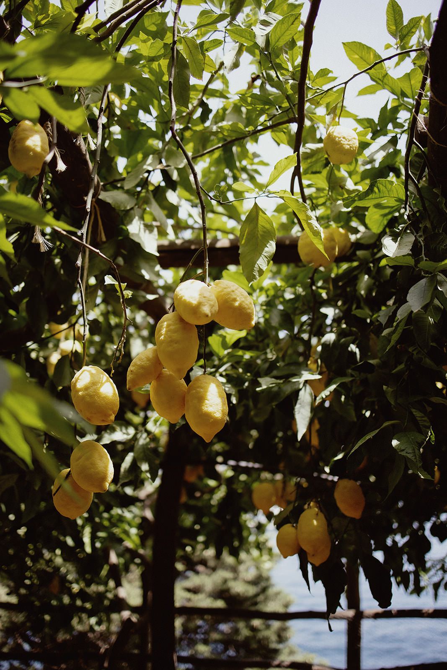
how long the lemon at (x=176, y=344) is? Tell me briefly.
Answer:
It's about 3.6 inches long.
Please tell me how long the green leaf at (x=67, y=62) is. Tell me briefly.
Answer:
That's around 5.5 inches.
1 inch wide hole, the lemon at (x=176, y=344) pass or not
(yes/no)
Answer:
No
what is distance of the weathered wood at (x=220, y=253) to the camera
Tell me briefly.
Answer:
The camera is 75.0 inches from the weathered wood at (x=220, y=253).
